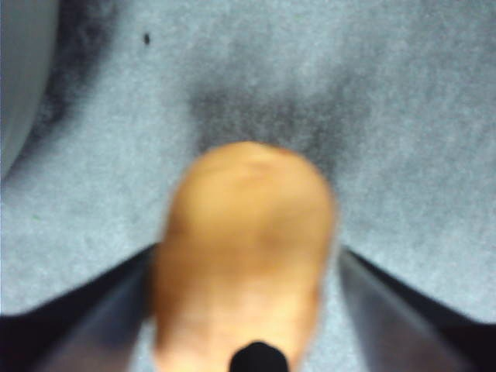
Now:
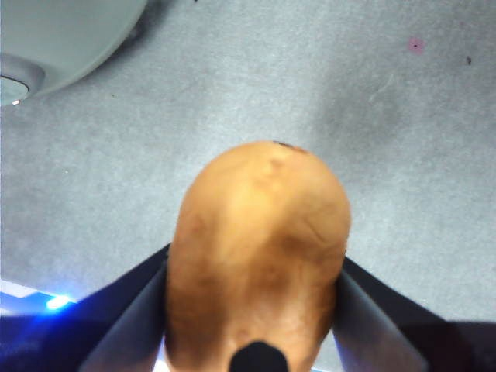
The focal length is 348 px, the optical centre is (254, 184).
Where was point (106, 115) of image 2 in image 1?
[33, 248]
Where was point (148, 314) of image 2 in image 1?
on the gripper
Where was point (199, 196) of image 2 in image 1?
moved
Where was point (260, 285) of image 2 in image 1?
moved
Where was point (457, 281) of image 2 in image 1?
out of view
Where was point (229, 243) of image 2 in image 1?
moved
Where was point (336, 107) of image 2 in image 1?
[428, 216]
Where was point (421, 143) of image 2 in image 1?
out of view
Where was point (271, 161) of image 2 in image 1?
moved
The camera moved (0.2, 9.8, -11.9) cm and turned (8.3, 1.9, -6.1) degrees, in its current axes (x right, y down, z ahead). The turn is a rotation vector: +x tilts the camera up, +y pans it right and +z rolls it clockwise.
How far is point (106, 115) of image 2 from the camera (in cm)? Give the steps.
In image 1: (33, 248)
Lens distortion: small
With the camera's turn undone = (33, 248) rotated by (-8.3, -1.9, 6.1) degrees = (0, 278)
Parallax in y = 278 - 115 = 163 px
Pixels from centre = 278 - 184 = 94 px
Depth = (focal length · move down - pixels from centre · move ahead) / parallax = (348 · 9.8 - 94 · (-11.9)) / 163 = (3410.4 - (-1118.6)) / 163 = 4529 / 163 = 27.8 cm
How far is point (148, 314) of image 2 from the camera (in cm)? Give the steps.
In image 1: it moves with the camera, so can't triangulate
Depth ≈ 10.2 cm
